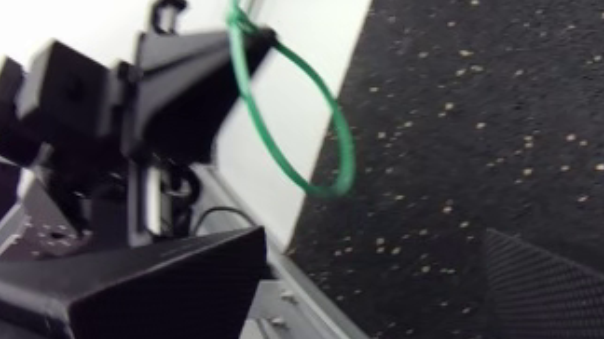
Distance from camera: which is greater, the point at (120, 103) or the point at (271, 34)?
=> The point at (120, 103) is deeper.
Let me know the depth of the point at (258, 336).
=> It's about 604 mm away.
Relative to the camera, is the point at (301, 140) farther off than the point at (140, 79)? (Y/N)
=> Y
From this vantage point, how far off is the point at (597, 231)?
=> Roughly 230 mm from the viewpoint.
